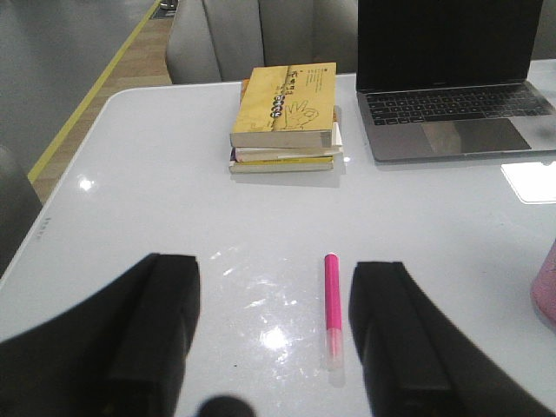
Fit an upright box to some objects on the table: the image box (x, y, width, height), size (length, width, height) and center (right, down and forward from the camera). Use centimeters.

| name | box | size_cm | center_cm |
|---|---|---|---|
| pink marker pen | [325, 254, 18, 116] | [11.7, 1.5, 1.7] | [5.7, 10.2, 44.3] |

